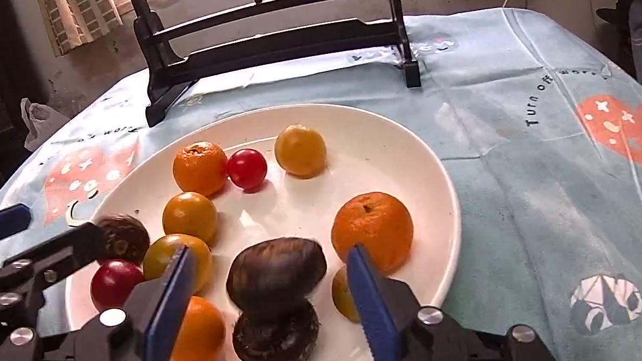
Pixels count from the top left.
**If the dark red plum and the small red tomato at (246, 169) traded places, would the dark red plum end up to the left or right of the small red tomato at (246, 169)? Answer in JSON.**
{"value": "right"}

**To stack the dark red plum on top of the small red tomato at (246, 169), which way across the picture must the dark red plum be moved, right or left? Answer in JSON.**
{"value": "right"}

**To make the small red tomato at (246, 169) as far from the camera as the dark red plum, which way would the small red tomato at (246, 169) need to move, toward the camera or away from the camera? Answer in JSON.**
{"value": "toward the camera"}

